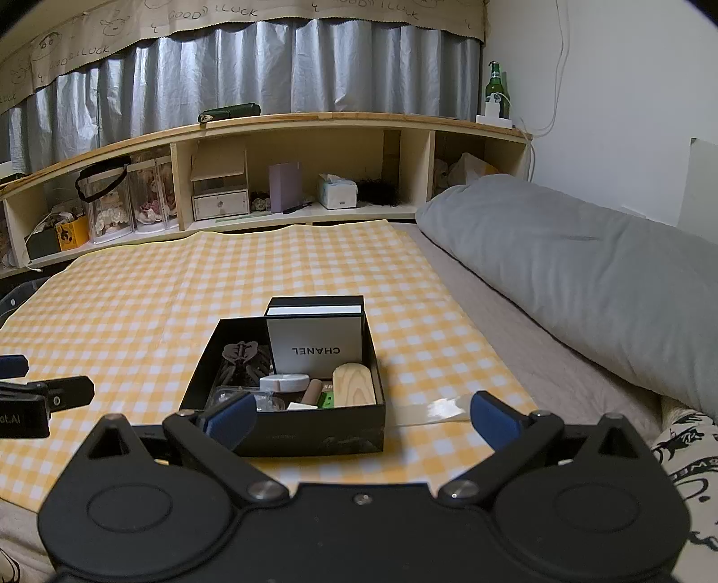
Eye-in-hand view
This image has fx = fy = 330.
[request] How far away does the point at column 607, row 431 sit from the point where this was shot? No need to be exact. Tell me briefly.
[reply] Its depth is about 7 cm.
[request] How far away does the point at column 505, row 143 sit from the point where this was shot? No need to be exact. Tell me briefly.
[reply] Its depth is about 97 cm.
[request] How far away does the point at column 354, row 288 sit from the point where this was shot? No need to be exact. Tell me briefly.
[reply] Its depth is about 60 cm.
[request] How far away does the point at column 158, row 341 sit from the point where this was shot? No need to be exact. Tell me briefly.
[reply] Its depth is about 46 cm.
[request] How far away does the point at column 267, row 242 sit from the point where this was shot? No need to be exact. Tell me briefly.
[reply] Its depth is about 76 cm.
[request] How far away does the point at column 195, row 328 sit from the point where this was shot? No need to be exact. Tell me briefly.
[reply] Its depth is about 49 cm.
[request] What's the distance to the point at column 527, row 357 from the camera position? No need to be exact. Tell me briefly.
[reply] 45 cm from the camera.
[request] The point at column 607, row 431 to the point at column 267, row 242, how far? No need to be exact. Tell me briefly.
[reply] Approximately 77 cm.
